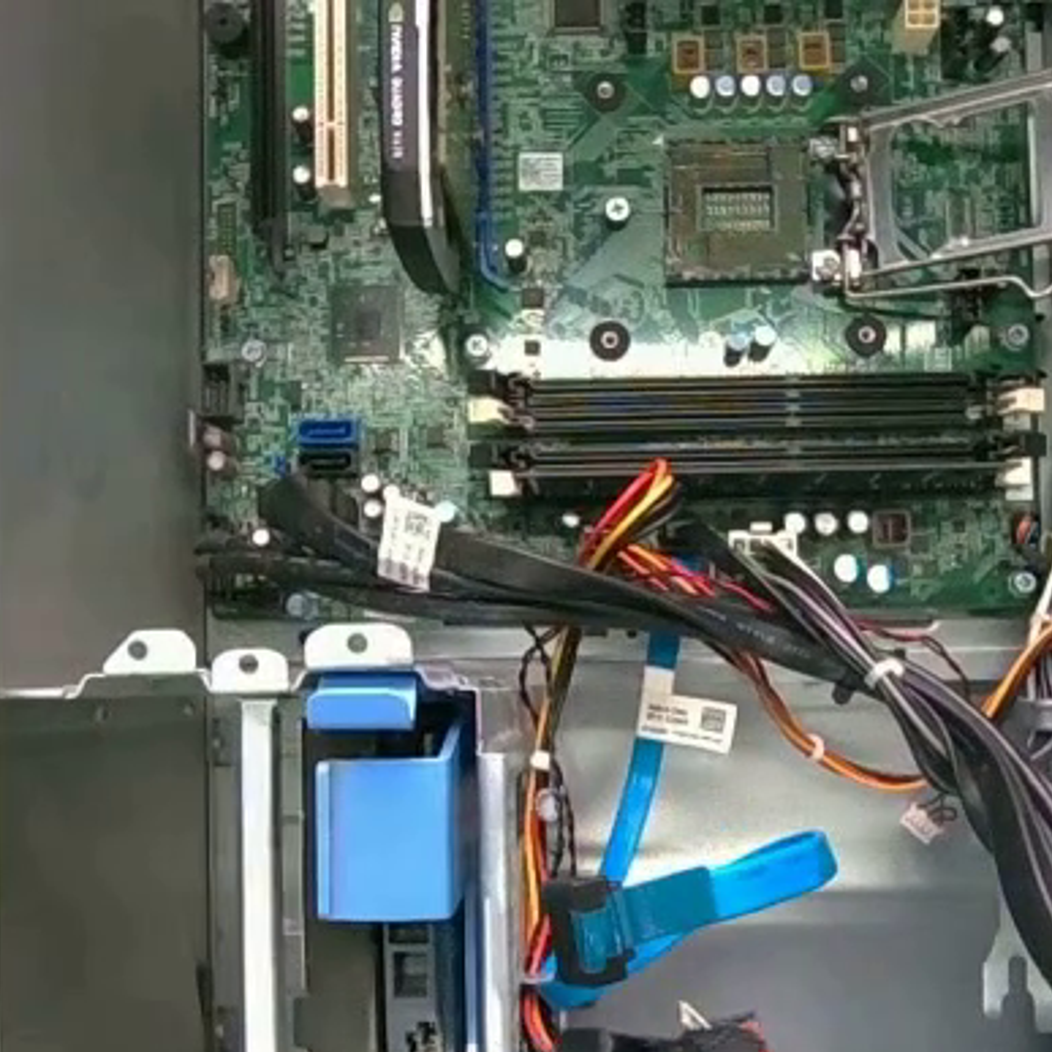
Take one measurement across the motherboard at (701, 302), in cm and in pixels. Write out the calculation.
True span ≈ 24.3 cm
Edges: (205, 289), (1037, 311)
Span in pixels = √((1037 - 205)² + (311 - 289)²) = 832 px
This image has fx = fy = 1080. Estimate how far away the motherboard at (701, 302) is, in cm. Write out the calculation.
Distance from the camera = focal length · true span / span in pixels = 1080 · 24.3 / 832 = 31.5 cm
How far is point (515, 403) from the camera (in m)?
0.303
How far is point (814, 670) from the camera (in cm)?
26.1
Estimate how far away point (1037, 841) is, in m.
0.221
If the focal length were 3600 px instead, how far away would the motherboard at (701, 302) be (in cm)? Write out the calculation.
Distance from the camera = focal length · true span / span in pixels = 3600 · 24.3 / 832 = 105.1 cm
